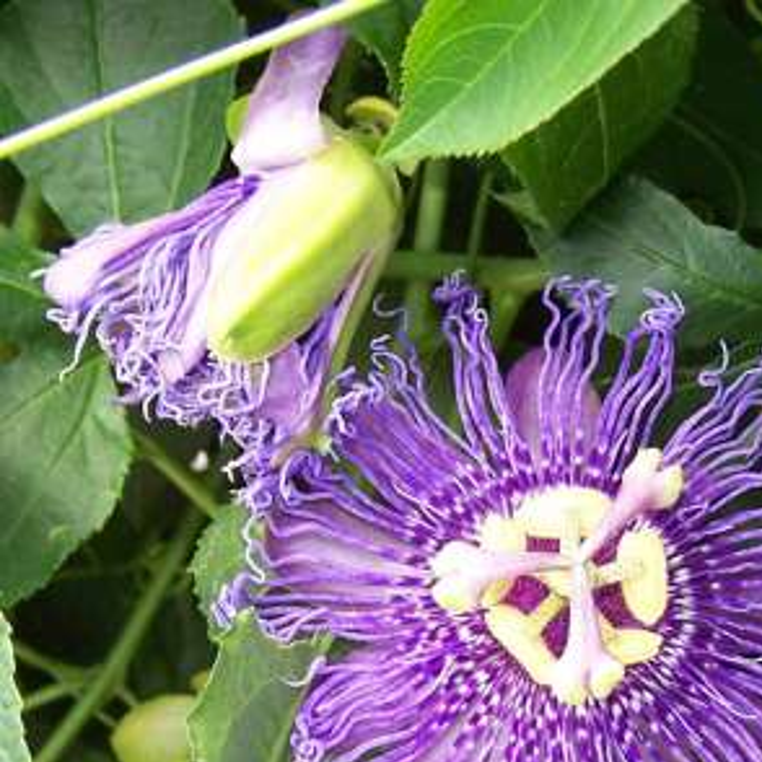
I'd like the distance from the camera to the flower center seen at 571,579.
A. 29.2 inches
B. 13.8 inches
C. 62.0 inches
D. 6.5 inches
B.

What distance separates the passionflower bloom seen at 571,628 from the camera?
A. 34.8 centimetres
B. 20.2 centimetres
A.

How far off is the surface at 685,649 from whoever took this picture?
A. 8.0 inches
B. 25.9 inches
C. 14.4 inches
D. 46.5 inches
C.

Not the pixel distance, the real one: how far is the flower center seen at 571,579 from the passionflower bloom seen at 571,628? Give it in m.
0.006 metres

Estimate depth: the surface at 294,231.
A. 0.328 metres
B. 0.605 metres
A.

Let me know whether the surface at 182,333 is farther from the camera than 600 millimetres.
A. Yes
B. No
B.

